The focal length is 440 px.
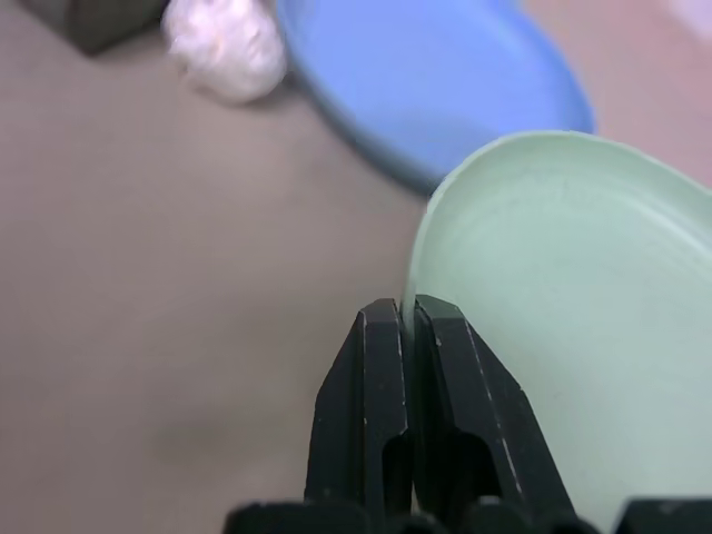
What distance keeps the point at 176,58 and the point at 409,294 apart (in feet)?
0.449

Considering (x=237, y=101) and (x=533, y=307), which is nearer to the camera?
(x=533, y=307)

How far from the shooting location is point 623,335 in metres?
0.153

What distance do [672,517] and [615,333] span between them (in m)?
0.121

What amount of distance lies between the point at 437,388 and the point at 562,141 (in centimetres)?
13.1

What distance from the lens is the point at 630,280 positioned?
0.547 ft

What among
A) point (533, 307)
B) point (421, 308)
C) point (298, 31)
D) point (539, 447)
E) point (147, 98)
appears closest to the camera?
point (539, 447)

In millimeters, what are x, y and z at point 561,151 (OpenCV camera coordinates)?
(79, -43, 164)

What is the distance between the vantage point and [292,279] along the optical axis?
0.505 feet

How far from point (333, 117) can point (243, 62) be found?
0.143 feet

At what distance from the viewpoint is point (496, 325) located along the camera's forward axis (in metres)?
0.133

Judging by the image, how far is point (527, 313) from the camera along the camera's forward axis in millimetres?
141

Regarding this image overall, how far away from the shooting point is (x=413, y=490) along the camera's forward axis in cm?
7.3

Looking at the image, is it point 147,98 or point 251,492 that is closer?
point 251,492

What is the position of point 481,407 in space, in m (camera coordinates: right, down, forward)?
(0.019, 0.021, 0.065)

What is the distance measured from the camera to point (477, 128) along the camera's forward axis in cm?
24.2

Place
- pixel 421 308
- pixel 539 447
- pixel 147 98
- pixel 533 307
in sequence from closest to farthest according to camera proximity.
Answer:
pixel 539 447
pixel 421 308
pixel 533 307
pixel 147 98

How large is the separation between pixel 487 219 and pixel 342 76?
109 millimetres

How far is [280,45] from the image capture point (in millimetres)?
175

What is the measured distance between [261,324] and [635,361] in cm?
12.8

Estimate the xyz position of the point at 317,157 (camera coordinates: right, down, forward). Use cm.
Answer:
(-1.4, -4.6, 18.7)

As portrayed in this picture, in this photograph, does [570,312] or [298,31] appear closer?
[570,312]

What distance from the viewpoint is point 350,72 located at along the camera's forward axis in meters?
0.213
